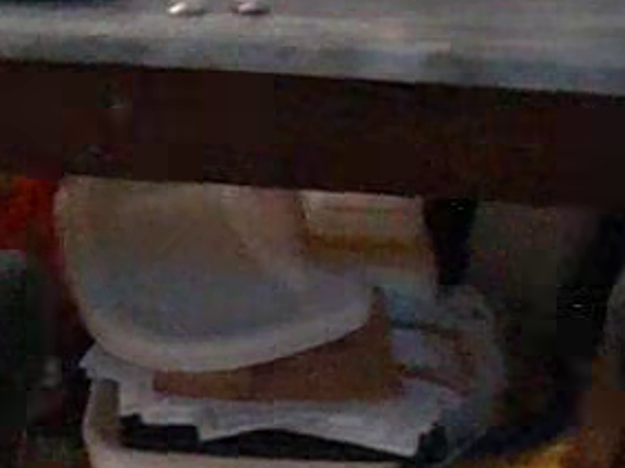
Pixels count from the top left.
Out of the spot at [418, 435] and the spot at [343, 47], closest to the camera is the spot at [343, 47].
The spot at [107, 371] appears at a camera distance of 34 inches.
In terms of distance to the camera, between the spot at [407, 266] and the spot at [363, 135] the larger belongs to the spot at [407, 266].
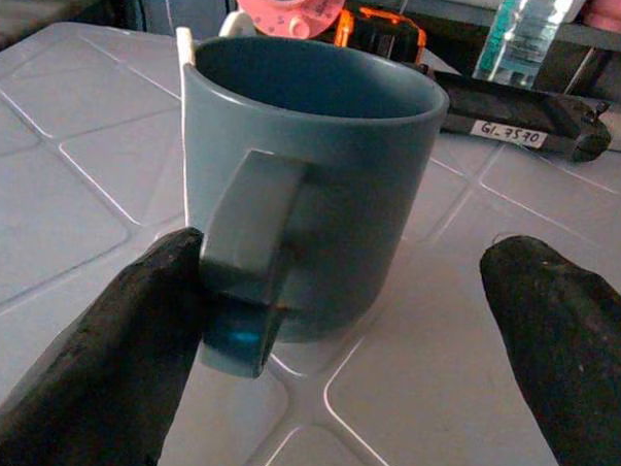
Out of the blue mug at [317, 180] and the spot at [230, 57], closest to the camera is the blue mug at [317, 180].
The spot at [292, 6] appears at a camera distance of 16 inches.
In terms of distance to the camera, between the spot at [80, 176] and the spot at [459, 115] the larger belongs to the spot at [459, 115].
